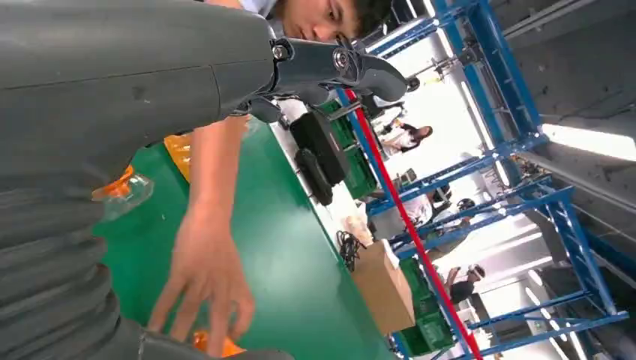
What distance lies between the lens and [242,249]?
552mm
